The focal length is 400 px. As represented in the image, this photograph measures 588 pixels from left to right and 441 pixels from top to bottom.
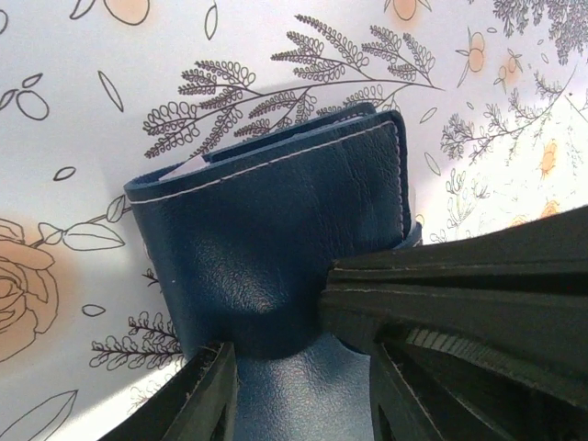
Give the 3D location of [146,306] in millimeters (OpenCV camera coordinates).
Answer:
(-35, 20, 94)

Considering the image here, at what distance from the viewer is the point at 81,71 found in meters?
0.078

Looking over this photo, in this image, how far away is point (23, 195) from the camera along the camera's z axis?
2.99 inches

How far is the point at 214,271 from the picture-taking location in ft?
0.291

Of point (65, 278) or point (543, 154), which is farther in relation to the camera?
point (543, 154)

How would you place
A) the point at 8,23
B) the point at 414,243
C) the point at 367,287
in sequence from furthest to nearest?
the point at 414,243 > the point at 367,287 > the point at 8,23

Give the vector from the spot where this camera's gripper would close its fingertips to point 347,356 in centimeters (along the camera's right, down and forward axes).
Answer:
(1.2, 0.4, 1.5)

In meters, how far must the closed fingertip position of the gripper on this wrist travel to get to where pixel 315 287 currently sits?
0.019

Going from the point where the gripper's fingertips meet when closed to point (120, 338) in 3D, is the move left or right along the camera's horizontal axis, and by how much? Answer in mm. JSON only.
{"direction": "left", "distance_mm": 42}

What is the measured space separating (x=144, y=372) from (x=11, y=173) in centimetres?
5.4

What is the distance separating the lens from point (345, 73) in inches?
4.68

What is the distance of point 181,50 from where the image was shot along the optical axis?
0.292 ft

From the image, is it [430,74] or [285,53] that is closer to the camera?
[285,53]

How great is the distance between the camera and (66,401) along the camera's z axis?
0.285ft

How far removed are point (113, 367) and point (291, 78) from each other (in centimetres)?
8.5

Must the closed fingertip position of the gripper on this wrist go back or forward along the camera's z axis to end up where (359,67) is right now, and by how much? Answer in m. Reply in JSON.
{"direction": "forward", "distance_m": 0.026}

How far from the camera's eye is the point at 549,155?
214 mm

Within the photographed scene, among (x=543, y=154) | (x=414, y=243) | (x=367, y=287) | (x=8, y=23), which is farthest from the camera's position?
(x=543, y=154)

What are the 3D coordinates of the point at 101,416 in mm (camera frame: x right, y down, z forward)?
(-45, 46, 92)

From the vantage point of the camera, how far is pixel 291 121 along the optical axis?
0.110 meters

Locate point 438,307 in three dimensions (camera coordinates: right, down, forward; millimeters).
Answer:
(28, 17, 78)

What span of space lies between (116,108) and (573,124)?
0.810ft

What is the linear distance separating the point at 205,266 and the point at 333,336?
0.136ft

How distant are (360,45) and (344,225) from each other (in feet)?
0.188

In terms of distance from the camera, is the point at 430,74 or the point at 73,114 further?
the point at 430,74

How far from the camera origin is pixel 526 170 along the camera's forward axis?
200mm

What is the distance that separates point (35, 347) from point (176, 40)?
0.072 m
